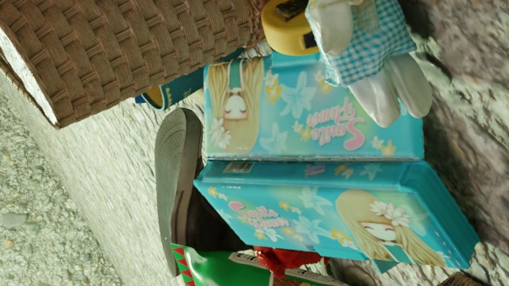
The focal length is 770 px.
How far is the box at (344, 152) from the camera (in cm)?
61.6
